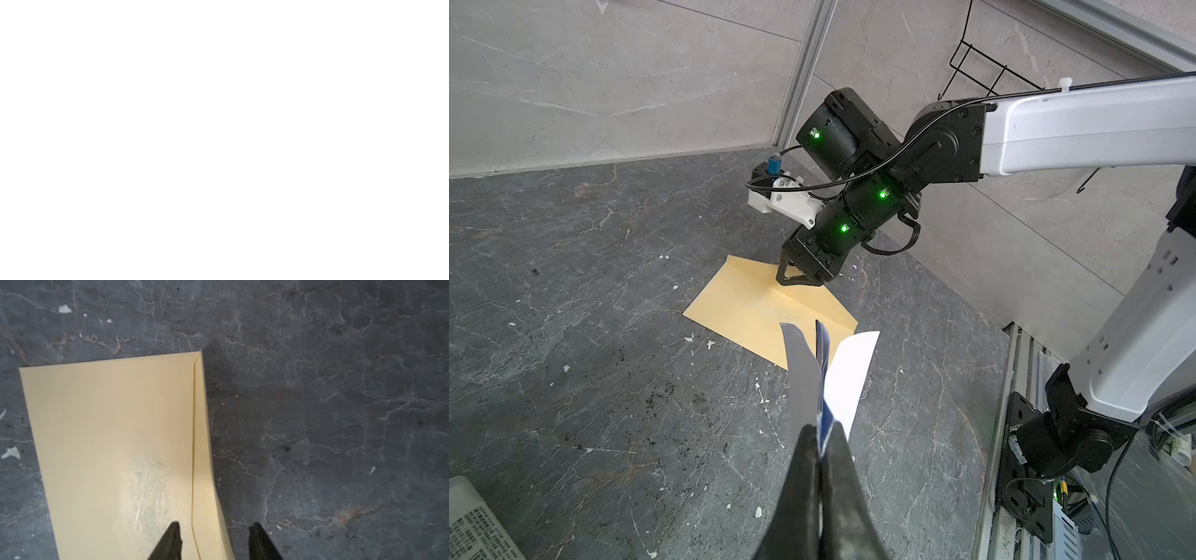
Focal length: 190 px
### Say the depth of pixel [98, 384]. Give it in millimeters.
approx. 117 mm

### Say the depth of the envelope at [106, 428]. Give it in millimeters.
approx. 120 mm

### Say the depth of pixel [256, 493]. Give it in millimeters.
approx. 137 mm

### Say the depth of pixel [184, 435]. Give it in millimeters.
approx. 126 mm

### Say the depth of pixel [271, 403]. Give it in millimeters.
approx. 132 mm

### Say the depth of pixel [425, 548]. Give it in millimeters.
approx. 159 mm

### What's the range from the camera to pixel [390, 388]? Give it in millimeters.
approx. 141 mm

